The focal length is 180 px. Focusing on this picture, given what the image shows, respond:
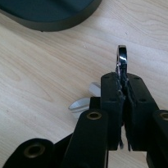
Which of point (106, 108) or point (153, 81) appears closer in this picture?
point (106, 108)

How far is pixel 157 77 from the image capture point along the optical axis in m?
0.22

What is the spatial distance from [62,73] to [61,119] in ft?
0.19

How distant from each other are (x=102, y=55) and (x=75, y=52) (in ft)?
0.12

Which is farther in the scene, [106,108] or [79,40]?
[79,40]

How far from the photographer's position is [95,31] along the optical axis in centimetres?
23.2

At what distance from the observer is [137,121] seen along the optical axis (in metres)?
0.08

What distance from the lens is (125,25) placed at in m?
0.23

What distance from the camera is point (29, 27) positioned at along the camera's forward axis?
0.761ft

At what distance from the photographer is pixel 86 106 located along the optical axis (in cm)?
22.3

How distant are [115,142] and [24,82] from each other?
179 mm

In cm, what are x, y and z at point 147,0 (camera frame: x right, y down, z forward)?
(8.5, -11.4, 23.1)

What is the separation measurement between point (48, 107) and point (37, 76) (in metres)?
0.04

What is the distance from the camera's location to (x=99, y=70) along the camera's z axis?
8.97 inches

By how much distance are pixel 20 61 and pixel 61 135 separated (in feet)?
0.35

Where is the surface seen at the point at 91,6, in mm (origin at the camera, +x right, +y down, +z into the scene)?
(9, -93, 213)

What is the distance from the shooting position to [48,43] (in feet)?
0.77

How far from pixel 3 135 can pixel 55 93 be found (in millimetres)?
79

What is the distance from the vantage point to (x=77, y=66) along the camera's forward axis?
23.0 centimetres

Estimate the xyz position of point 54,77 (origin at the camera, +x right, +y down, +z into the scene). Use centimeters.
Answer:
(-3.6, -0.8, 23.1)
